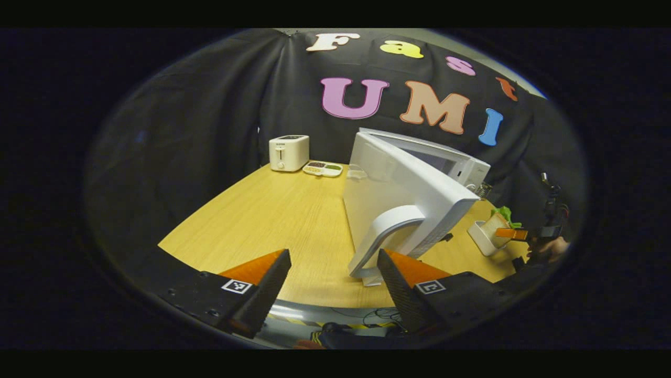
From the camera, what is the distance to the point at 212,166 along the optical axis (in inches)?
24.86

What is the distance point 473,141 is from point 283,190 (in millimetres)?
992

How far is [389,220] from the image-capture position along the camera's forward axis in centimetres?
14.0

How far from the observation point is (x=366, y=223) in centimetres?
26.9

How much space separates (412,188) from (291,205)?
0.366 m

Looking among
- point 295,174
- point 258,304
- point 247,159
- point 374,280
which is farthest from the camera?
point 247,159

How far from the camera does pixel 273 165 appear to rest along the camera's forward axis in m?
0.665

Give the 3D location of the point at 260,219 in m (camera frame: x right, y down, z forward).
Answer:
(-0.185, 0.076, 0.376)

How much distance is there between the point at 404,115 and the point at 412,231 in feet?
2.392

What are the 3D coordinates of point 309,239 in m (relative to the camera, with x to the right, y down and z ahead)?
(-0.056, 0.114, 0.341)

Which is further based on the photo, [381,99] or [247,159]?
[247,159]

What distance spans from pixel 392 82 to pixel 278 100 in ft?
1.833

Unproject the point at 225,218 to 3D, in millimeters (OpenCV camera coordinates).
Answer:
(-281, 74, 354)

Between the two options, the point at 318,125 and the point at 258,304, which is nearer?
the point at 258,304

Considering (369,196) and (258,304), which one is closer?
(258,304)

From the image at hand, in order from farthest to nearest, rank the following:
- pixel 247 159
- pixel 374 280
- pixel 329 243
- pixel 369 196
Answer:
pixel 247 159 → pixel 329 243 → pixel 369 196 → pixel 374 280

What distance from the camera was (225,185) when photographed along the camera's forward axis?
76.1cm

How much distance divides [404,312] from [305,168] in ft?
2.276

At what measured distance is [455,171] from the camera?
1.371 feet

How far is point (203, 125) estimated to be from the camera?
0.486 metres

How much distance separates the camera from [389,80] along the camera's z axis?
1.870 ft

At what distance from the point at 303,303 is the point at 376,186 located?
23.7 centimetres

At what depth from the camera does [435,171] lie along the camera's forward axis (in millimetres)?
141
